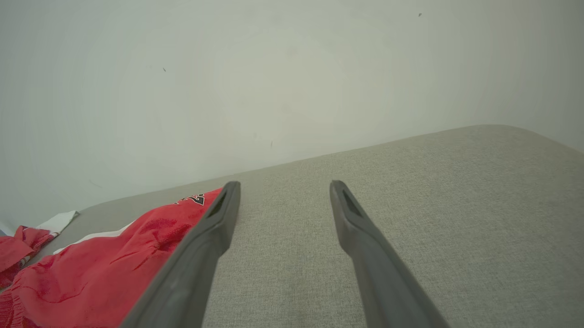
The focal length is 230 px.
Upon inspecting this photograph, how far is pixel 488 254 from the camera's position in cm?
18.5

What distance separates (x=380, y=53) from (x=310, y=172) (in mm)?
311

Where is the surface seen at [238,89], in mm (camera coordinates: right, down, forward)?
(-119, -171, 521)

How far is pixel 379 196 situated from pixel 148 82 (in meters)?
0.564

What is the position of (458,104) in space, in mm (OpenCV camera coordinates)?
(390, -136, 506)

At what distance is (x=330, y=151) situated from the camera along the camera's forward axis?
1.901ft

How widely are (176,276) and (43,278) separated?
0.305m

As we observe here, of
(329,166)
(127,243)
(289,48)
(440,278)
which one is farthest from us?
(289,48)

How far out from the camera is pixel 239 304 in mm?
204

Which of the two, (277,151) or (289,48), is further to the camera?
(277,151)

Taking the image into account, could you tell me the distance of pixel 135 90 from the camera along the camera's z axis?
1.756ft

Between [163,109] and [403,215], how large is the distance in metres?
0.569

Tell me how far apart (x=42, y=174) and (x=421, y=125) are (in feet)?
3.622

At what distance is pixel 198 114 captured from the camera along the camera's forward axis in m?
0.552

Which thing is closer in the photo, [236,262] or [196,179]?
[236,262]

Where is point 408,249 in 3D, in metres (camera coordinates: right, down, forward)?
(0.112, 0.082, 0.209)

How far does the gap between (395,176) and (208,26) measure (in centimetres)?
47.2

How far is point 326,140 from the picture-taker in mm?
567

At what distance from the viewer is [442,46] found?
18.00 inches

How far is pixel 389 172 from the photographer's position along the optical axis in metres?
0.320

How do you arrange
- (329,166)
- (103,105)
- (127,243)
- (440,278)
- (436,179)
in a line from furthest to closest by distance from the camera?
(103,105), (329,166), (436,179), (127,243), (440,278)

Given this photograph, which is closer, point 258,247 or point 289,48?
point 258,247

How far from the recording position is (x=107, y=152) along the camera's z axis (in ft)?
2.018
